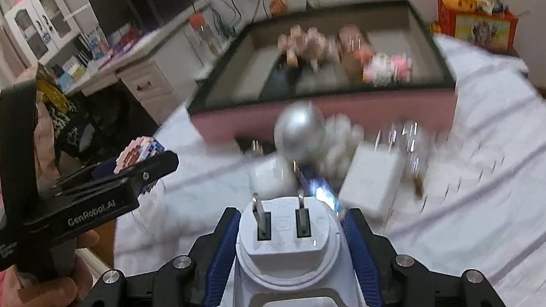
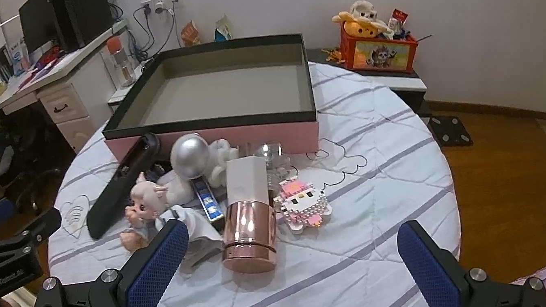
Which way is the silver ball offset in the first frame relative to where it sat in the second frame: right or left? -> Right
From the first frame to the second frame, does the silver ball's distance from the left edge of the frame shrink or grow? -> Shrink
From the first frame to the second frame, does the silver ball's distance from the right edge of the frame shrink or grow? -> Grow
